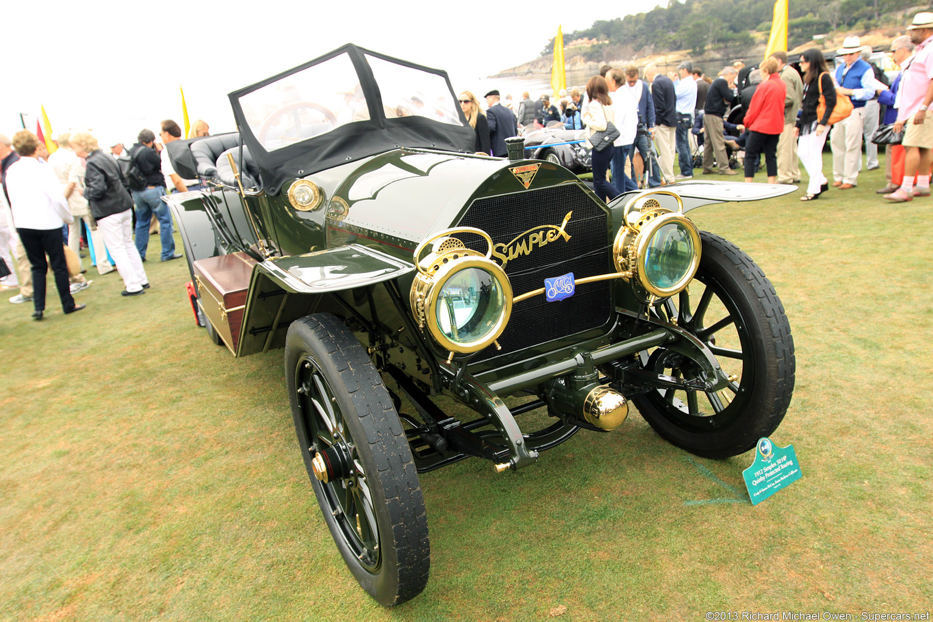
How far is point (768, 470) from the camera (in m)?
2.236
